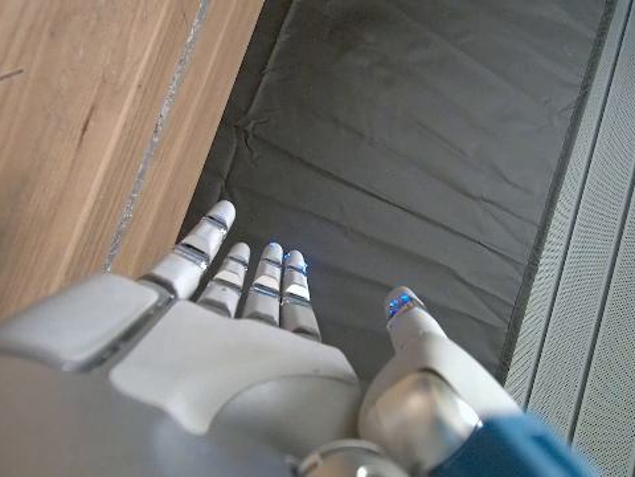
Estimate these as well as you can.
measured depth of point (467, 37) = 74.5 cm
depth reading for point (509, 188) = 76.0 cm
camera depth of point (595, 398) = 115.0 cm
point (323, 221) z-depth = 65.2 cm
